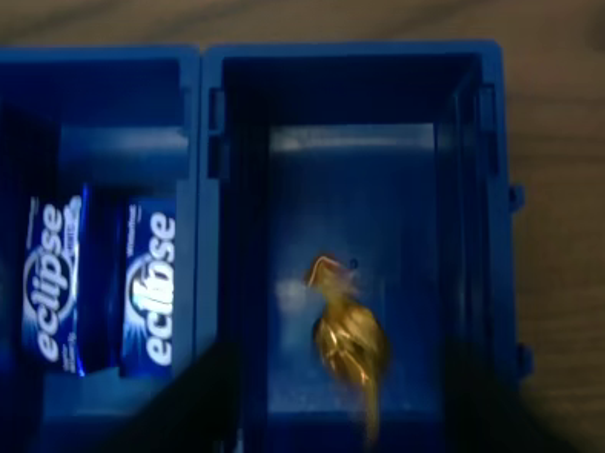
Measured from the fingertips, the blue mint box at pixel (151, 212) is 139 mm away.
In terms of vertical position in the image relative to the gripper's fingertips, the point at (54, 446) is further down.
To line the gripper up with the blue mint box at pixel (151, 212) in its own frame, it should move 83 mm left and 38 mm down.
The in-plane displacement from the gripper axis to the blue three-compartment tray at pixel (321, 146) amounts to 14 mm left and 25 mm down.
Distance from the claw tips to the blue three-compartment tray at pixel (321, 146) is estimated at 148 mm.
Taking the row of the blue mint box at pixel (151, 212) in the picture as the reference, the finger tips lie below it.
